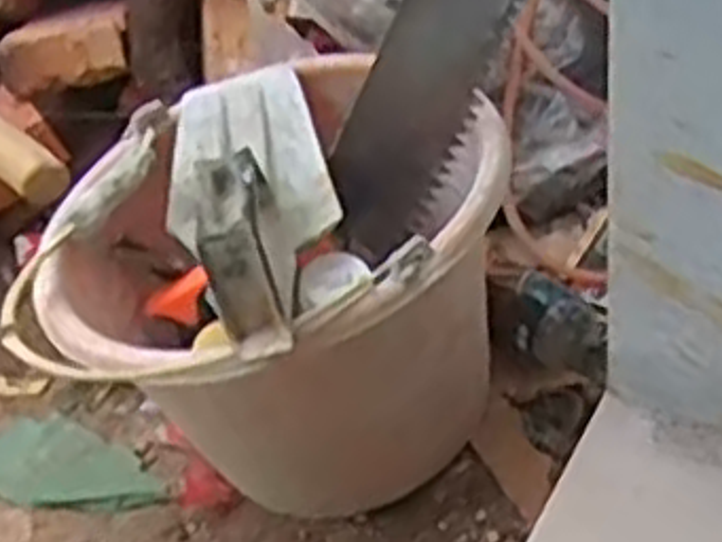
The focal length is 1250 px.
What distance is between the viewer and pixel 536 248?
2.983ft

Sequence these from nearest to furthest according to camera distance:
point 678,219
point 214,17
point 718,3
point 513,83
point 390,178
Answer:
point 718,3 < point 678,219 < point 390,178 < point 513,83 < point 214,17

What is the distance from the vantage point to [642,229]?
62.7cm

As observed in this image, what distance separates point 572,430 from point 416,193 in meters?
0.181

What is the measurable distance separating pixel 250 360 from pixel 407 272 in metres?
0.091

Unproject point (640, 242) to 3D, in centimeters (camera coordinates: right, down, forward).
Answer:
(14.3, -1.4, 63.3)

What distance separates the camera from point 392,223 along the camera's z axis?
779mm

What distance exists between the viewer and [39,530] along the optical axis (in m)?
0.842

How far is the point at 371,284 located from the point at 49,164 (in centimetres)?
28.0

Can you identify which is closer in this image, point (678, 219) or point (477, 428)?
point (678, 219)

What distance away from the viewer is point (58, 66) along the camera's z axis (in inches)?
40.71

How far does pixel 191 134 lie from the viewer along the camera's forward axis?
0.802m

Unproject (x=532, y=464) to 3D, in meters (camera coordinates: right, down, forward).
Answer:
(0.106, 0.119, 0.783)

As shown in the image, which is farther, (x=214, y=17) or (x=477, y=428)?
(x=214, y=17)

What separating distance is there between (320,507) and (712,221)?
1.068ft

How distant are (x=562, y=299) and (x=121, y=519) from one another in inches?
12.24

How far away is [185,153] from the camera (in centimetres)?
78.2

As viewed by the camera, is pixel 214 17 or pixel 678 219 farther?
pixel 214 17

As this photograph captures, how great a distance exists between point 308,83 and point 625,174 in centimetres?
28.7

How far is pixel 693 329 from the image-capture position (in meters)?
0.652

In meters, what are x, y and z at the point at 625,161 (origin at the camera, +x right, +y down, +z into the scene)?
(0.130, -0.053, 0.607)

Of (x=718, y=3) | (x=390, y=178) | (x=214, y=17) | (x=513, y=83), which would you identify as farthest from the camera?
(x=214, y=17)

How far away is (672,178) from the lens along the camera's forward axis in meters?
0.596
